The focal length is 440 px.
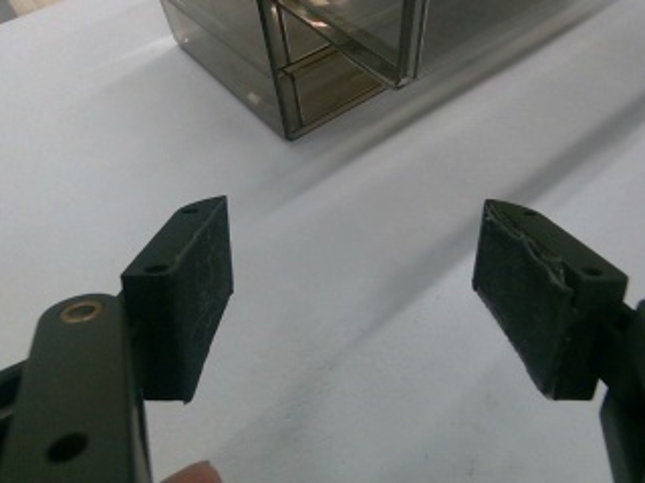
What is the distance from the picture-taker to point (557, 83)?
0.227m

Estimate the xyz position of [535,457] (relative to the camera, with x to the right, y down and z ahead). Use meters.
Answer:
(0.062, 0.063, 0.126)

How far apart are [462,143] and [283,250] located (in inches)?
3.95

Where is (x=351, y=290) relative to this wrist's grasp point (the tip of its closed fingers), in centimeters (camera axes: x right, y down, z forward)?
(0.0, 1.2, 5.2)

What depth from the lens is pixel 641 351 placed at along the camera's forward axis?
0.210ft

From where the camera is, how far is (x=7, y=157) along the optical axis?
230 mm

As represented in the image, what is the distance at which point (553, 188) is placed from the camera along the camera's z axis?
18.5 cm

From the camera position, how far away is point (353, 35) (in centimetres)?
13.3

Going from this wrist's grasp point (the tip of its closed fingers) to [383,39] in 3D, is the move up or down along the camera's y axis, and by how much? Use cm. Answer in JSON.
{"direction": "up", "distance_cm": 6.4}

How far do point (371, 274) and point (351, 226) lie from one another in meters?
0.025

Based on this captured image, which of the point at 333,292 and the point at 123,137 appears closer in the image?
the point at 333,292

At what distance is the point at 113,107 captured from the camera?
0.249 m

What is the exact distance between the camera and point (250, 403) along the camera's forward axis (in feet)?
0.465

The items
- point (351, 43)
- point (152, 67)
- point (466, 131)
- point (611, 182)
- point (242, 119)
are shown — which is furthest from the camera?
point (152, 67)

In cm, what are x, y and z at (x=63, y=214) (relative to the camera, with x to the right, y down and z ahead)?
(-12.0, -1.3, 20.1)

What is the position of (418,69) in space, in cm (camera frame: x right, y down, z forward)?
(2.7, -4.9, 12.3)

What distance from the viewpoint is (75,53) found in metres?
0.290

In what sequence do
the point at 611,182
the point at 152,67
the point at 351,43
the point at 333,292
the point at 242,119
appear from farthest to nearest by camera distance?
the point at 152,67
the point at 242,119
the point at 611,182
the point at 333,292
the point at 351,43

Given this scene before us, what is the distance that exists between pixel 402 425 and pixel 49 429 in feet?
0.349

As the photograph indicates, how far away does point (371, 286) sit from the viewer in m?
0.164

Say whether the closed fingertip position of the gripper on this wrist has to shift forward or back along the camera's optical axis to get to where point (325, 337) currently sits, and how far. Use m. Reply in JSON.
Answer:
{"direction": "forward", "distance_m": 0.041}

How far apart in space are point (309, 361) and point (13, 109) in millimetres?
241

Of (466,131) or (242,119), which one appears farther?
(242,119)

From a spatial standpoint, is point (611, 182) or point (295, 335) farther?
point (611, 182)

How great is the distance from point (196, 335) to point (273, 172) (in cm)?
13.1

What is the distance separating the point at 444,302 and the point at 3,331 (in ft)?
0.549

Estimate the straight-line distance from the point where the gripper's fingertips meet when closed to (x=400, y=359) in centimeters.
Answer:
5.0
